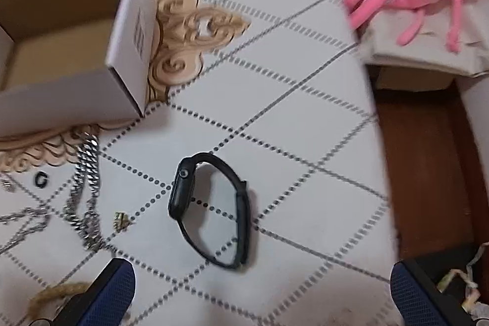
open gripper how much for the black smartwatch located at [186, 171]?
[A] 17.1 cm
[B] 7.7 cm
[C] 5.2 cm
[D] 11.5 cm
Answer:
C
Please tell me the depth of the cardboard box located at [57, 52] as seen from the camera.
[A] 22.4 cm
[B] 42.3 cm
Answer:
A
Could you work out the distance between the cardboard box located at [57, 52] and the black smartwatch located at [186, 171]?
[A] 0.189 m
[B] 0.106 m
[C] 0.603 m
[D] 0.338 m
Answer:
A
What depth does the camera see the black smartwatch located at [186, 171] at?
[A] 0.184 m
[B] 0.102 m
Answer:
A
